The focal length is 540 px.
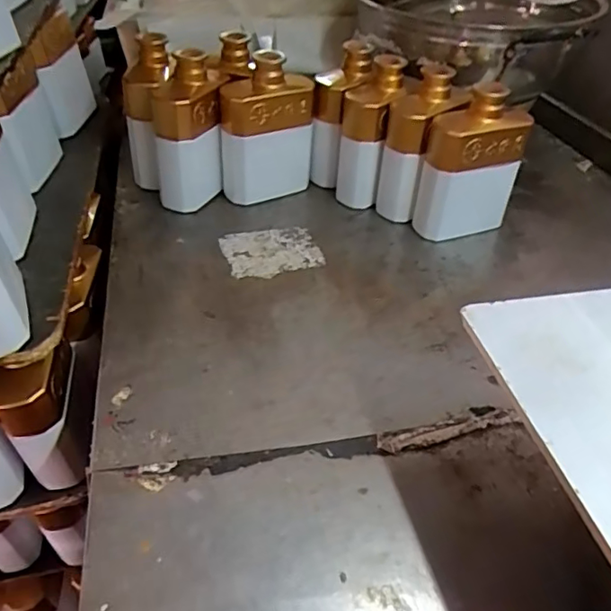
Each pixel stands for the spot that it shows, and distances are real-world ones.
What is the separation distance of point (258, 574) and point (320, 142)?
1.597ft

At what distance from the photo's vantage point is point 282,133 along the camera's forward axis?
639 millimetres

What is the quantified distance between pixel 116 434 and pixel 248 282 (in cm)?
21.6

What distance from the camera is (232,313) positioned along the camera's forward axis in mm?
529

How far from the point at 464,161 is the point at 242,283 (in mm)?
266

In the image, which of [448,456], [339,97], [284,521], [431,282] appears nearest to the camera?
[284,521]

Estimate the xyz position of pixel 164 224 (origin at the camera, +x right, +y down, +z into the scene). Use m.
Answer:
(-0.168, -0.097, 0.641)

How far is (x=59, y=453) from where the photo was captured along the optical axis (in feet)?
1.682

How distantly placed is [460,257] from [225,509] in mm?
373

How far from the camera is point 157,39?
65.8 centimetres

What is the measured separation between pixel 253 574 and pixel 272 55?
54.0 centimetres

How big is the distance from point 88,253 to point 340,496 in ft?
1.335

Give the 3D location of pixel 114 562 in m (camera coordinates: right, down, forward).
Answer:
(-0.119, 0.160, 0.336)

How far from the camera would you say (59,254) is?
0.561 metres

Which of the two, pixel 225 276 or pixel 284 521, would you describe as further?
pixel 225 276

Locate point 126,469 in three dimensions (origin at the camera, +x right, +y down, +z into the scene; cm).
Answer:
(-13.0, 11.9, 39.0)

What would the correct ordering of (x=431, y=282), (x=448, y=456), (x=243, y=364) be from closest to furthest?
(x=448, y=456), (x=243, y=364), (x=431, y=282)

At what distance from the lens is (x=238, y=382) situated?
46.0 centimetres

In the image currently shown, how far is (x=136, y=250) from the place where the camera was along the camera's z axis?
0.607 metres

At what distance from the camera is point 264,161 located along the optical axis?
0.666 metres

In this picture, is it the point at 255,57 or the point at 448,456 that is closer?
the point at 448,456

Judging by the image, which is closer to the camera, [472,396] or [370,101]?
[472,396]

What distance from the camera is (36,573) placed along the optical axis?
66.1 centimetres
